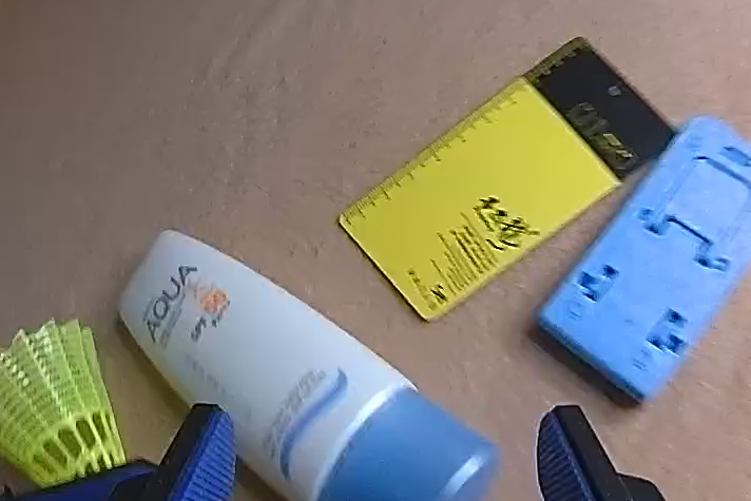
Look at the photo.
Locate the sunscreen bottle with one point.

column 273, row 384

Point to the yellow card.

column 485, row 204

